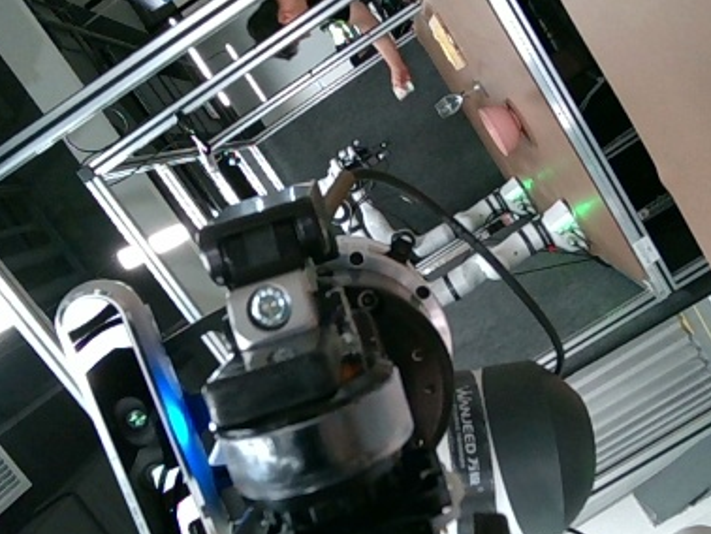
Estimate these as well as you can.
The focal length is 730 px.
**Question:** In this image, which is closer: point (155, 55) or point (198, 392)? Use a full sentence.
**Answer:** Of point (155, 55) and point (198, 392), the camera is closer to point (198, 392).

